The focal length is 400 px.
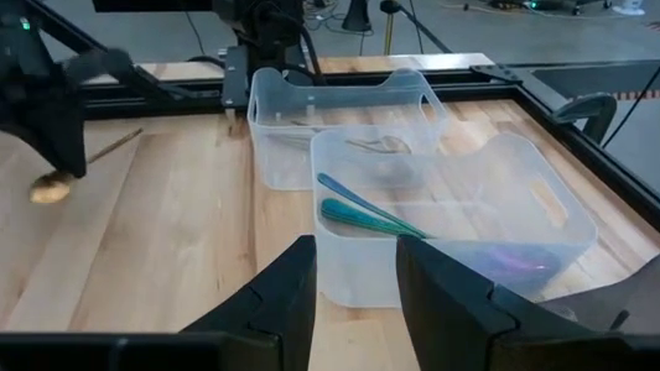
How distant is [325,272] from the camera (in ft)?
0.978

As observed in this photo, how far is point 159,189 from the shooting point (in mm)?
415

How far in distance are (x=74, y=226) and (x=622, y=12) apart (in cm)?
486.0

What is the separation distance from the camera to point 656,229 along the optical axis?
1.287 ft

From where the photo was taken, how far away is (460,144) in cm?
50.6

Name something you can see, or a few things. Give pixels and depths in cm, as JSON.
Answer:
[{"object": "thin handle", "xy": [118, 145], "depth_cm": 47.2}]

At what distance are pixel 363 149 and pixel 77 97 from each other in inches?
10.77

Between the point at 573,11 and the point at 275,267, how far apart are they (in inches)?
181.67

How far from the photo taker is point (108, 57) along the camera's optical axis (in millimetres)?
347

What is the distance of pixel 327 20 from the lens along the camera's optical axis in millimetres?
3332

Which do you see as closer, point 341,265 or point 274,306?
point 274,306

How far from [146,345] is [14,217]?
17.50 inches

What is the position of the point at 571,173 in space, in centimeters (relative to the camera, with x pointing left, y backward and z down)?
(-27.7, -46.1, -1.3)

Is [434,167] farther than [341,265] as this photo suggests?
Yes

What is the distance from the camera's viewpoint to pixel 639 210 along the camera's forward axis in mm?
410

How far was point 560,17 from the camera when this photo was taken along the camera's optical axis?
11.865ft

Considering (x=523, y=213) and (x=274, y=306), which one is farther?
(x=523, y=213)

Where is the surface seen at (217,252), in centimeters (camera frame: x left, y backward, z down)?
(9.9, -35.2, 5.9)
